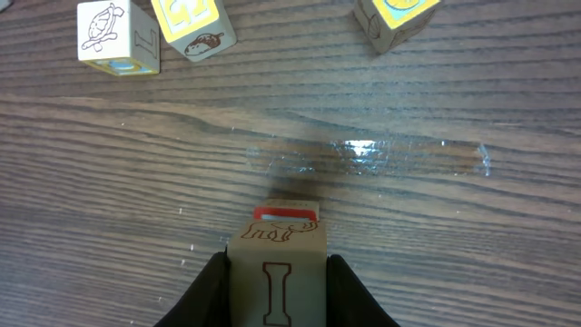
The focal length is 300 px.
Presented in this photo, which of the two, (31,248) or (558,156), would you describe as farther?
(31,248)

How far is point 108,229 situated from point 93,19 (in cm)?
12.1

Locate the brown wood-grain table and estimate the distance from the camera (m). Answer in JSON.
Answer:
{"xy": [472, 254], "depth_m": 0.155}

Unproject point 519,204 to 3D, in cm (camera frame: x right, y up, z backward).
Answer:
(12.1, -2.2, -15.2)

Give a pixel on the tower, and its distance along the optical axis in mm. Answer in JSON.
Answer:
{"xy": [276, 245], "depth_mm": 85}

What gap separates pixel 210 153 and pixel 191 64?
0.182 ft

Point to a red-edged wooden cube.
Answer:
(285,215)

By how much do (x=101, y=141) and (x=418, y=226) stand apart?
0.195 meters

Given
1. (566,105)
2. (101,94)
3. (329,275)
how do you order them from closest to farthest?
(329,275), (566,105), (101,94)

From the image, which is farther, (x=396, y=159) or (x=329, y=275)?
(x=396, y=159)

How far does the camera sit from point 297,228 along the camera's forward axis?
10.3 centimetres

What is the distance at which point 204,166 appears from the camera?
17.5cm

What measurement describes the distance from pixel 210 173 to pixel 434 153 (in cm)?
12.6

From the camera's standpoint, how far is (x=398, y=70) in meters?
0.160

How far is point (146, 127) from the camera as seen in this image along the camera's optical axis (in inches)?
7.08

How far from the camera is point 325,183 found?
165 mm

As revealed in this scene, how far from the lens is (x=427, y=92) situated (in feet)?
0.520

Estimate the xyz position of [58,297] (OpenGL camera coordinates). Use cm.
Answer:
(-14.7, -8.7, -18.7)

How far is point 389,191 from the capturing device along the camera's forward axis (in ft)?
0.526

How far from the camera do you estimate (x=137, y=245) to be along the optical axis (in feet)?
0.590

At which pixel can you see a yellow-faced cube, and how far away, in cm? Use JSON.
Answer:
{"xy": [193, 25], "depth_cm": 14.4}
